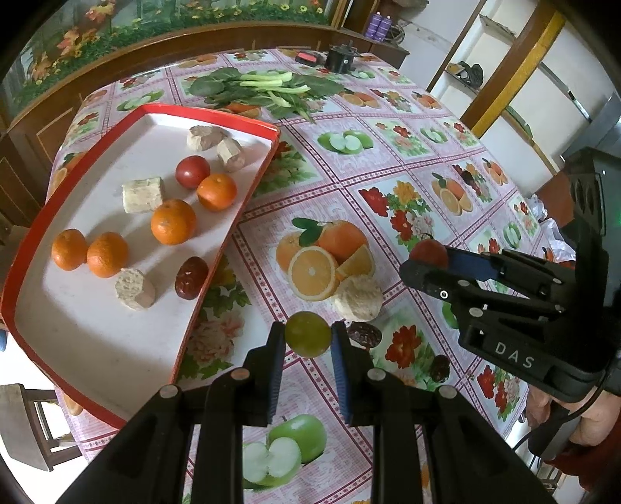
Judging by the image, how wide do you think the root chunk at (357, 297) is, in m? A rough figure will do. Roughly 0.04 m
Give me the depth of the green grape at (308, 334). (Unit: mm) Roughly 109 mm
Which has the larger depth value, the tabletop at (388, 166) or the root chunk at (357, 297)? The tabletop
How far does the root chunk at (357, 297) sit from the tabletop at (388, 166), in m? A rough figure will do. Roughly 0.20 m
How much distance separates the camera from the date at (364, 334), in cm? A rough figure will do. Roughly 17 cm
